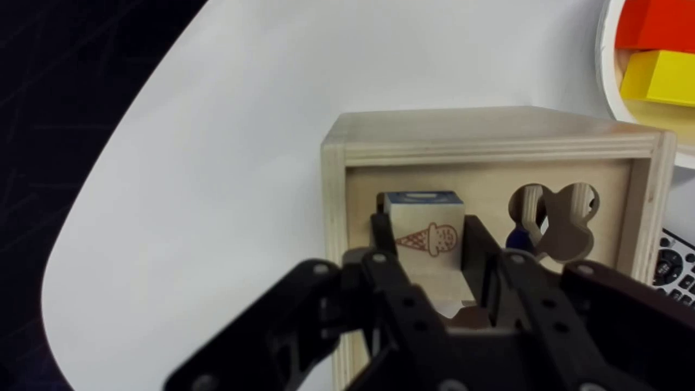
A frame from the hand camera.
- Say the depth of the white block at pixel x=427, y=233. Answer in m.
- approximately 0.162 metres
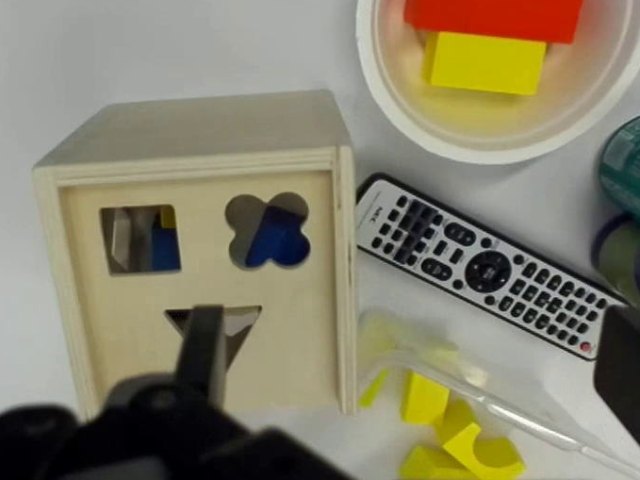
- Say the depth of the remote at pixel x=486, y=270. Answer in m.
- approximately 0.472 metres
